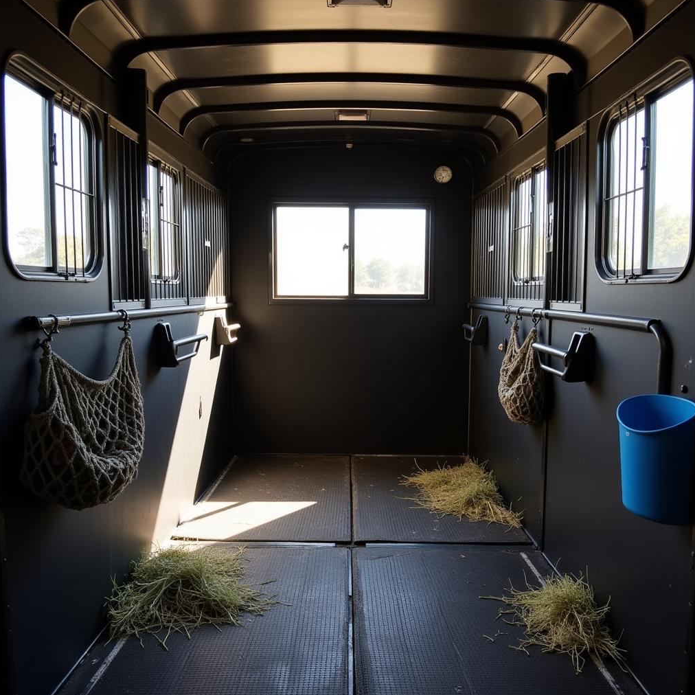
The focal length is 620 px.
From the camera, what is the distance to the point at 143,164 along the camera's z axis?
2.97 metres

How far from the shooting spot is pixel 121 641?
233 centimetres

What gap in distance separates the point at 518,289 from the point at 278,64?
1876mm

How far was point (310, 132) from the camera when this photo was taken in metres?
4.51

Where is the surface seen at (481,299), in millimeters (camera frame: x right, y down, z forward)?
(992, -353, 4542)

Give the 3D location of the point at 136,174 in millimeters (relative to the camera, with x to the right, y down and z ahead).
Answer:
(-1005, -823, 2932)

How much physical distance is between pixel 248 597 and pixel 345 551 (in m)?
0.66

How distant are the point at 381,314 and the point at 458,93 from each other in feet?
6.09

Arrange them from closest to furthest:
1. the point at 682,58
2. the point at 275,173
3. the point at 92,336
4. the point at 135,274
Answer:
the point at 682,58 < the point at 92,336 < the point at 135,274 < the point at 275,173

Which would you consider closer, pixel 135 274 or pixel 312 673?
pixel 312 673

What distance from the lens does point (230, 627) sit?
96.4 inches

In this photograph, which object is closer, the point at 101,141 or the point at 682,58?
the point at 682,58

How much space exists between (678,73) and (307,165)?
324 cm

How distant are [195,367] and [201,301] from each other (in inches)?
18.5

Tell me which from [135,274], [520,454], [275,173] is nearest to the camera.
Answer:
[135,274]

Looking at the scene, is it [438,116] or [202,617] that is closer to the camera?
[202,617]

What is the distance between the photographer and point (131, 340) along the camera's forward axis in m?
2.64

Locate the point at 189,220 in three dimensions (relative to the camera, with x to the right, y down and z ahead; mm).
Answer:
(-1004, -809, 3906)

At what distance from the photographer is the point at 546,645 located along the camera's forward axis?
2.30 m

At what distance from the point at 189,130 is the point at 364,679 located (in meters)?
3.33

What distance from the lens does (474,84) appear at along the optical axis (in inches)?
130

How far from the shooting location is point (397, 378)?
499 cm

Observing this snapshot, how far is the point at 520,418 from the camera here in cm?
313
